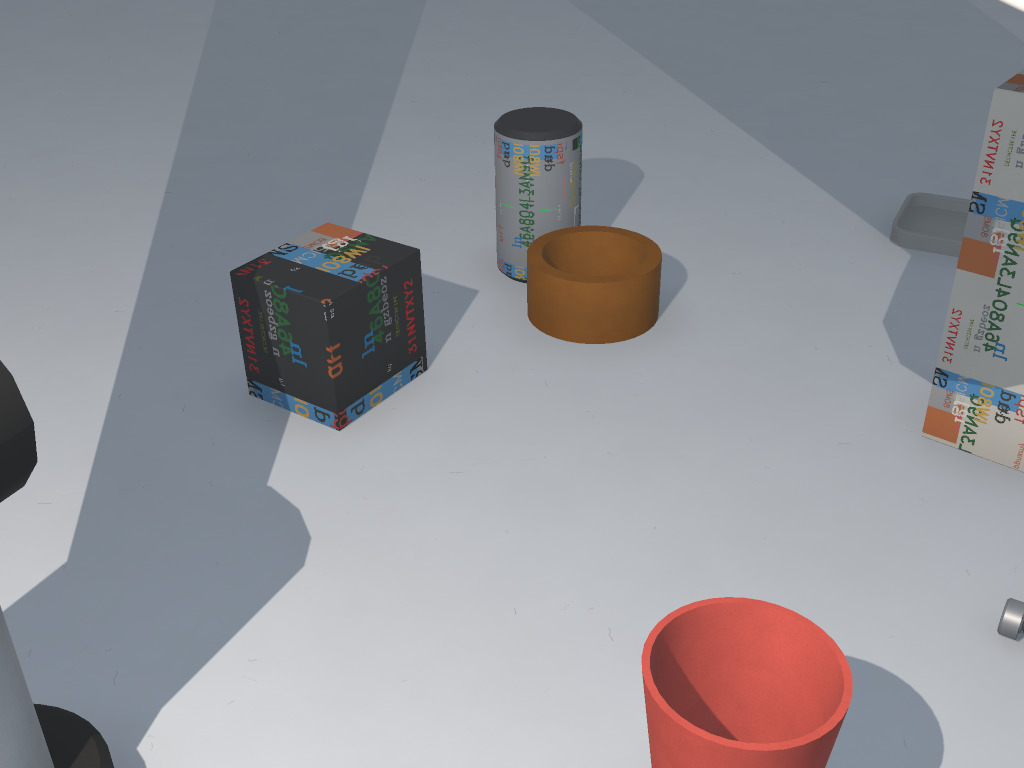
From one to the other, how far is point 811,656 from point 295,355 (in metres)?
0.389

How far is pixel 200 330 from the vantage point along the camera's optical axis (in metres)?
0.829

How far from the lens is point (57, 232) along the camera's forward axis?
98.4 centimetres

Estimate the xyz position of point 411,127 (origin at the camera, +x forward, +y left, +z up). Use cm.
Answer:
(120.4, 10.6, 27.1)

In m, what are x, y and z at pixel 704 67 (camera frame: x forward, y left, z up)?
(1.376, -0.233, 0.383)

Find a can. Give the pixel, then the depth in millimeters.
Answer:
[534,180], 837 millimeters

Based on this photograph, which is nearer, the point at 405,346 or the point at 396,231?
the point at 405,346

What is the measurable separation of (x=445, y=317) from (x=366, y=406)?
13.6 centimetres

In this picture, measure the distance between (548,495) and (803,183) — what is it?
533mm

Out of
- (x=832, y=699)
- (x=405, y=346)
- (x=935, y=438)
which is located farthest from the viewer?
(x=405, y=346)

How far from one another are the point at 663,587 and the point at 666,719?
0.640ft

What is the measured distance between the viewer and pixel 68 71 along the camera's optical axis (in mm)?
1400

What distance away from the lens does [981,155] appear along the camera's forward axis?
60.5 centimetres

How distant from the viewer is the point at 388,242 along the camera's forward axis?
2.417ft

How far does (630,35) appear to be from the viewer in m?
1.506

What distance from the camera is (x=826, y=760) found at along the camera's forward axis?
40.4 cm

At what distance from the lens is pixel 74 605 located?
58.2 centimetres
